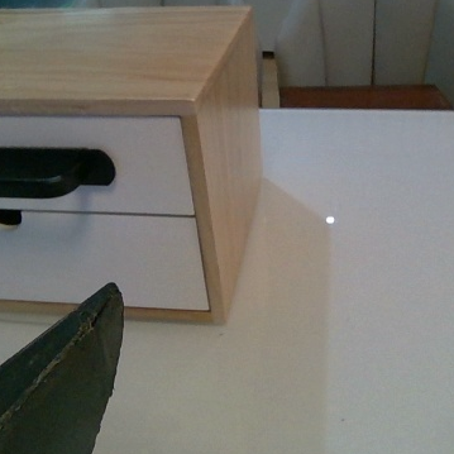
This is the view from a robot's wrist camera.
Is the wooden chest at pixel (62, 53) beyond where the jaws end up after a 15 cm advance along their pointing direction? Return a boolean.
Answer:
true
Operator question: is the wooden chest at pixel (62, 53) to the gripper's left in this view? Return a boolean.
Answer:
true
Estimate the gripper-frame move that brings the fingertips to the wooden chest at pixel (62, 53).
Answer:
left: 20.1 cm, down: 4.2 cm, forward: 35.0 cm
